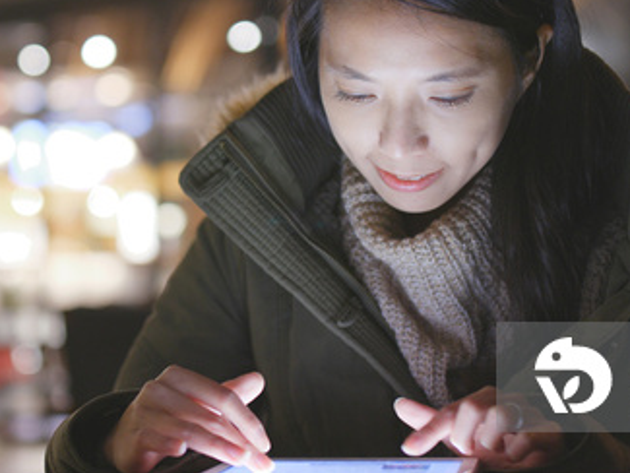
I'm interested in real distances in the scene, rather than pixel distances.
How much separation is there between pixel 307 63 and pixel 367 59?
247 mm

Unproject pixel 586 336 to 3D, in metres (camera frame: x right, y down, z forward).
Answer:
(0.32, 0.12, 1.41)

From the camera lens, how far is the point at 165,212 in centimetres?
930

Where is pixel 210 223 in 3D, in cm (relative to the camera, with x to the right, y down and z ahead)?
(-16, -2, 179)

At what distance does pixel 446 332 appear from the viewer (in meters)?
1.58

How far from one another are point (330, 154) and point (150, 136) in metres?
7.82

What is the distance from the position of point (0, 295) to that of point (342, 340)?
8.42 meters

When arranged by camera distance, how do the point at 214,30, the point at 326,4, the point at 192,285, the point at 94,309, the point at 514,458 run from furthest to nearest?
the point at 214,30 > the point at 94,309 > the point at 192,285 > the point at 326,4 > the point at 514,458

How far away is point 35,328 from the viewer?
9472mm

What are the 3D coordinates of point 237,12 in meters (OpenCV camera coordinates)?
(-0.58, -1.68, 8.65)

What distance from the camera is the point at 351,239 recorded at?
1.62 metres

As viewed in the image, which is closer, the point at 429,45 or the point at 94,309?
the point at 429,45

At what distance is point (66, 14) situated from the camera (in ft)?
30.2

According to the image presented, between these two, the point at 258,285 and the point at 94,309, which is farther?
the point at 94,309

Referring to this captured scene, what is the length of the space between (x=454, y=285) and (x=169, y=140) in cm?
788

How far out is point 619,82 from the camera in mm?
1602

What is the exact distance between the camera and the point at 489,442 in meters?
1.22

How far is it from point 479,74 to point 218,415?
1.70 feet

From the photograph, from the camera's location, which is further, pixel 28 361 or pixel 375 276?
pixel 28 361

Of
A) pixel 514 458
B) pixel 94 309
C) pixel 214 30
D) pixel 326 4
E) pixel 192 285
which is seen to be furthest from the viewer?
pixel 214 30

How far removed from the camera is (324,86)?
1.48m

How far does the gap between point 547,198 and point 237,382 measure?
528 millimetres

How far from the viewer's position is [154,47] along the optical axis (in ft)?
29.8
